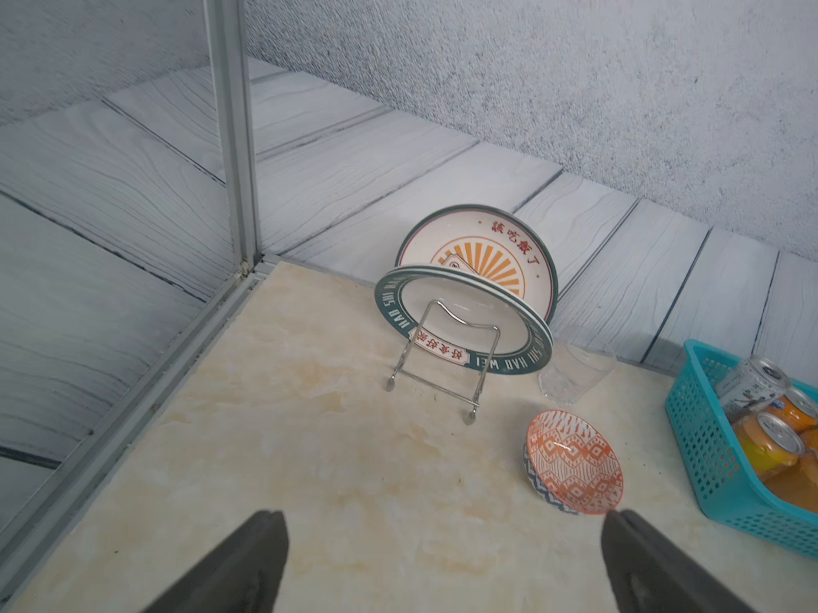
lateral move to align with the orange-patterned bowl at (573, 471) (cm; count right as positive): 17
lens-to-orange-patterned bowl distance (cm): 42
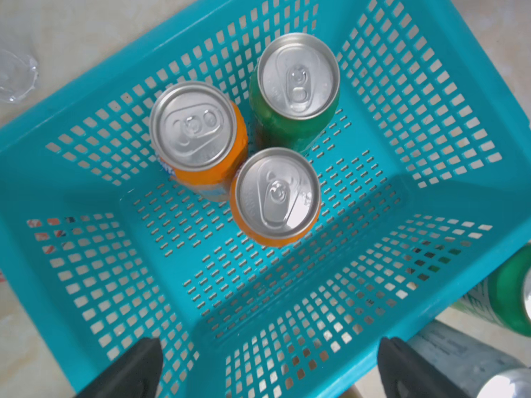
lateral move to align with the green can at (295, 77) (cm; count right as positive): 2
lens-to-green can at (295, 77) distance (cm): 15
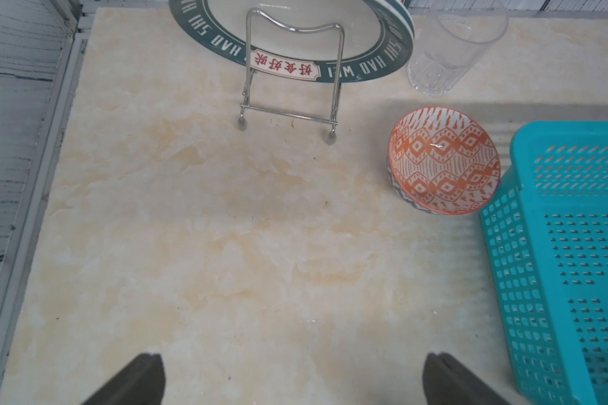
lateral move to align with the orange-patterned bowl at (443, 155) (cm; use signs: + is right): 19
lens-to-orange-patterned bowl distance (cm): 33
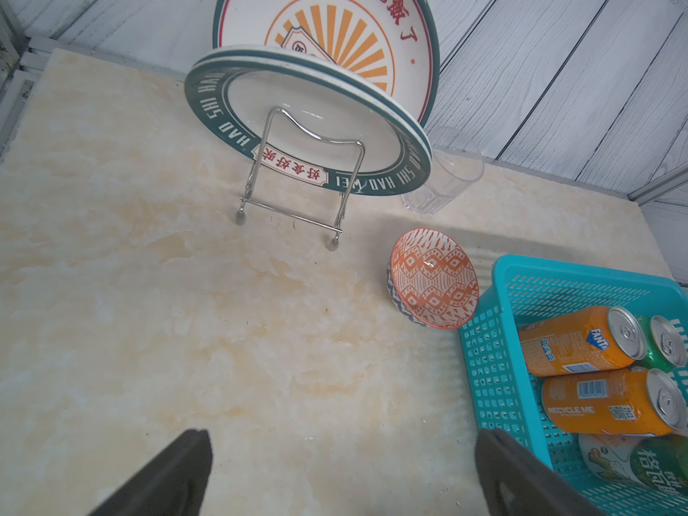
lateral move to align with the orange-patterned bowl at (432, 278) (cm; use signs: + is right): 13
lens-to-green can at (664, 357) distance (cm): 31
